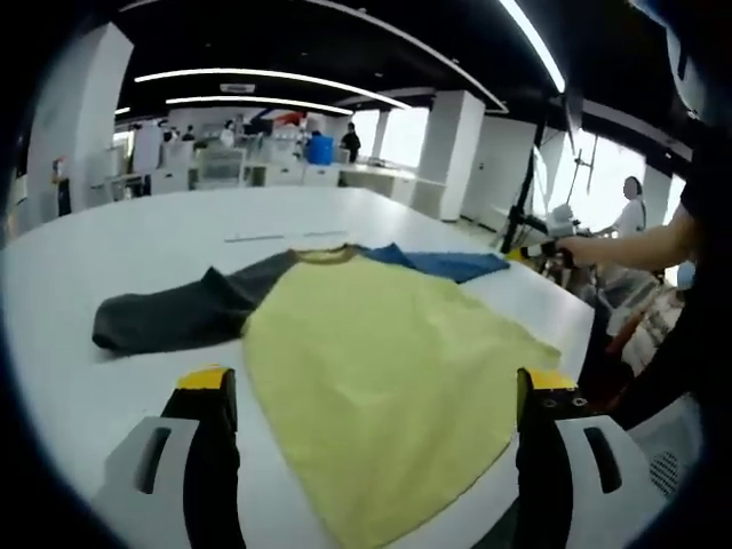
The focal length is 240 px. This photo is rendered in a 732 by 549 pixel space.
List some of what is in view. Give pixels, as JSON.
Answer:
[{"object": "white desk", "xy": [149, 246]}]

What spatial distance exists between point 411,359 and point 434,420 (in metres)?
0.079

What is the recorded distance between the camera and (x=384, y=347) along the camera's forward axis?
0.265 metres

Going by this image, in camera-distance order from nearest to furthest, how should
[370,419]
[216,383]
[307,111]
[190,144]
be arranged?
[216,383] → [370,419] → [190,144] → [307,111]

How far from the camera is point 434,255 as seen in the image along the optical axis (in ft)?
1.809

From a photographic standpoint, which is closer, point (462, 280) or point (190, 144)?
point (462, 280)

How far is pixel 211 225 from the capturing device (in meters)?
0.482

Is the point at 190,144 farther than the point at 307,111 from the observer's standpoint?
No

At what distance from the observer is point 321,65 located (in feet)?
11.128

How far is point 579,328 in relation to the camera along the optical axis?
0.363m

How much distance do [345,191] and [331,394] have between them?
3.379 ft

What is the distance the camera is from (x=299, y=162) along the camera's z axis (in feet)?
7.414

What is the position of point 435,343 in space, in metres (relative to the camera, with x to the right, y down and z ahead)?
(0.073, 0.092, 0.284)

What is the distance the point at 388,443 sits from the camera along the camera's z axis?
160mm

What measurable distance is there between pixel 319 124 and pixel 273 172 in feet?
16.040

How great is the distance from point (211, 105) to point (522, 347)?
7424 millimetres

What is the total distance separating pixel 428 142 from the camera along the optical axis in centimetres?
418.2

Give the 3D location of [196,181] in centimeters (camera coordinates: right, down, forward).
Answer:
(-162.0, -79.2, 163.7)
